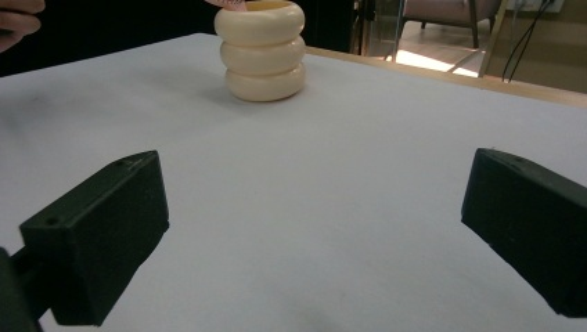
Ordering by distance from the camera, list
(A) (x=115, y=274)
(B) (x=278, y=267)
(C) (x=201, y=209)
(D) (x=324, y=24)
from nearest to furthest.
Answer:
(A) (x=115, y=274)
(B) (x=278, y=267)
(C) (x=201, y=209)
(D) (x=324, y=24)

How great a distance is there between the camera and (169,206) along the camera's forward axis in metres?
0.222

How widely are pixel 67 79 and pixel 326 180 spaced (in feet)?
1.532

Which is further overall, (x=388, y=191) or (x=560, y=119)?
(x=560, y=119)

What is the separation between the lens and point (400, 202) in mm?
212

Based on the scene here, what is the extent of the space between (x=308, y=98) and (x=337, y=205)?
0.189 metres

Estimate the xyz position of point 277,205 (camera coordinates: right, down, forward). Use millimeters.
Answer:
(-11, 29, 217)

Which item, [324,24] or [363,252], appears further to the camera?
[324,24]

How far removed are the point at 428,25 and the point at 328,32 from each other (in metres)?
2.893

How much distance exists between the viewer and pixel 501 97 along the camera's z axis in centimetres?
34.4

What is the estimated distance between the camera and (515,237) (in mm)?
66

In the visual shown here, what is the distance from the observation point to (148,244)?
80 millimetres

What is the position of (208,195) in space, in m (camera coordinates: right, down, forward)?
(-0.064, 0.023, 0.230)

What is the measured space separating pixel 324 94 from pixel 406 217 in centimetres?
21.7

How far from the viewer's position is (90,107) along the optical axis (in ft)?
1.243

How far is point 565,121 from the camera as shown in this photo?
0.291 metres

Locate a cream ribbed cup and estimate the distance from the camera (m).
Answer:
(260,50), 0.327 m

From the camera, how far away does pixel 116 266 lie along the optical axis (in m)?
0.068
